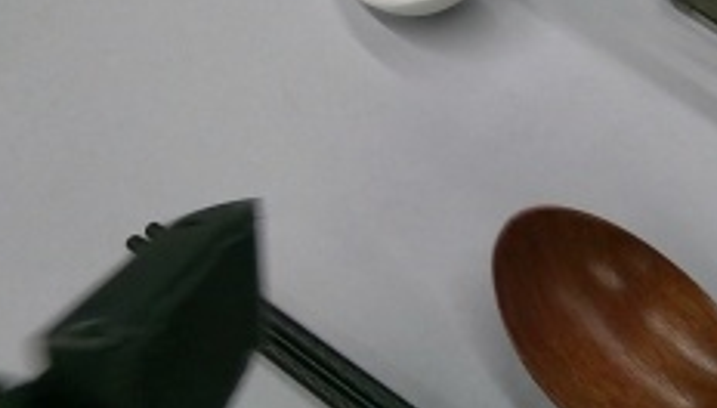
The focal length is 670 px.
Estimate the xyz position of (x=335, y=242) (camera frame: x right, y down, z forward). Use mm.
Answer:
(-5, 10, 175)

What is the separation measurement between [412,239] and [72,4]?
16.1 centimetres

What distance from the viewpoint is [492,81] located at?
19.8 centimetres

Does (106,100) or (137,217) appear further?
(106,100)

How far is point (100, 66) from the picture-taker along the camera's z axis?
0.757 ft

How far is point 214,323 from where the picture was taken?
77 mm

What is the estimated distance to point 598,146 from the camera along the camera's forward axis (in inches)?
6.97

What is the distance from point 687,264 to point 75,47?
0.668 feet

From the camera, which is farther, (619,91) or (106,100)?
(106,100)

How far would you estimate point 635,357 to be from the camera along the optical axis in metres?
0.14

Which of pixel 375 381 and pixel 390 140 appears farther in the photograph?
pixel 390 140

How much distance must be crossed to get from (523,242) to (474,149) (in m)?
0.04

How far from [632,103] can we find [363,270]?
9.1cm

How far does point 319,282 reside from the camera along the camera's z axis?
0.17m

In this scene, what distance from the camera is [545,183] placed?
173 mm

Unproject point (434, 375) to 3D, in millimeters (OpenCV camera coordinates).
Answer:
(17, 38, 150)

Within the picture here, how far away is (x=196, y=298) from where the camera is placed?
0.07 metres

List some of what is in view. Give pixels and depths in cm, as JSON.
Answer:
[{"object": "wooden spoon", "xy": [638, 350], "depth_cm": 13.8}]
